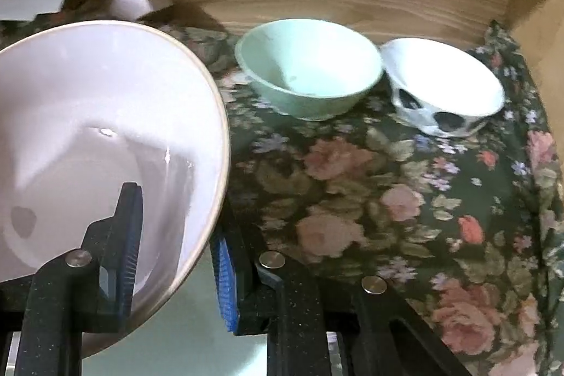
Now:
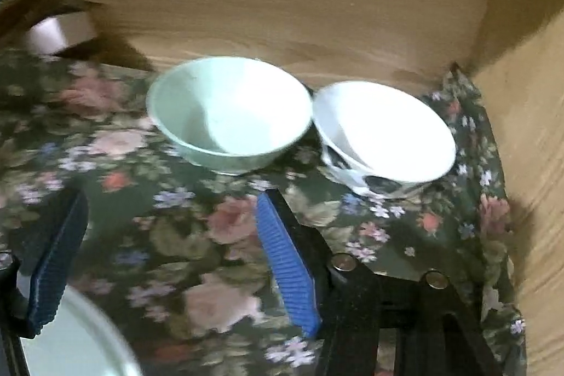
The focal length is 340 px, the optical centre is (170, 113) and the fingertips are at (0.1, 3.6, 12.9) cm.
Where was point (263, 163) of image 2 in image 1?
[344, 109]
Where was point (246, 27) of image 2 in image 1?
out of view
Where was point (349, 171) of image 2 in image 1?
[421, 110]
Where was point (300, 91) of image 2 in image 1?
[369, 46]
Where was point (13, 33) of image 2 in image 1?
[92, 2]
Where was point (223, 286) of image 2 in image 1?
[329, 216]
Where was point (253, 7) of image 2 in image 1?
out of view
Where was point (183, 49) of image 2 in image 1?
[254, 13]
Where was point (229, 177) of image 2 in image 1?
[316, 123]
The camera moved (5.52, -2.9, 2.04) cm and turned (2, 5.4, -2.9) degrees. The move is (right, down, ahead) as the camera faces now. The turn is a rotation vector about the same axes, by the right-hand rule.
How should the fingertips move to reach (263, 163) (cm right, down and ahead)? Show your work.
Same point in image 1: (344, 109)
Lens distortion: too large to triangulate
Estimated depth ≈ 26.9 cm
Right of the camera ≈ 7.7 cm
Down from the camera ≈ 4.1 cm
Offset = (right, down, depth) − fingertips = (7.7, 4.1, 26.9) − (0.1, 3.6, 12.9) = (7.6, 0.5, 14.0) cm
Between the fingers? no
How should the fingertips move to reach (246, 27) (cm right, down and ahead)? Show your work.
Same point in image 1: out of view, so can't triangulate
Estimated depth ≈ 33.2 cm
Right of the camera ≈ 7.8 cm
Down from the camera ≈ -8.8 cm
Offset = (right, down, depth) − fingertips = (7.8, -8.8, 33.2) − (0.1, 3.6, 12.9) = (7.7, -12.4, 20.3) cm
Between the fingers? no
